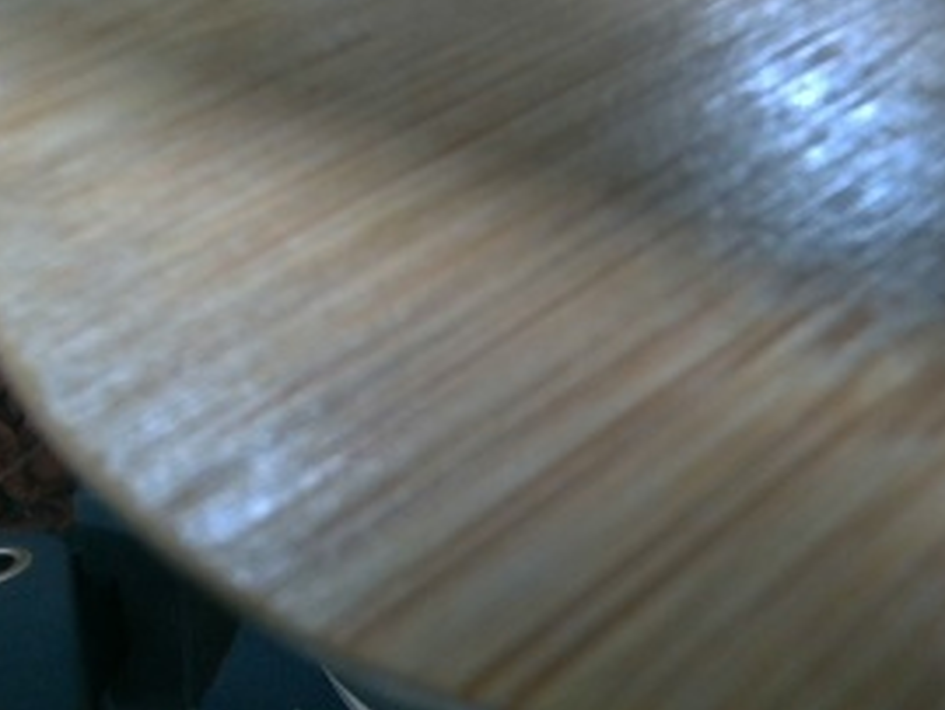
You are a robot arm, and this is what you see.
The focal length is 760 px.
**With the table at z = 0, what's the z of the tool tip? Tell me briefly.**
The drop is 7.1 cm.

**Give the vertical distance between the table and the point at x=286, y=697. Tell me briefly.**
Its height is 0.0 cm.

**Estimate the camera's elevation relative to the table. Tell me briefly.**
It's 17.4 cm up.

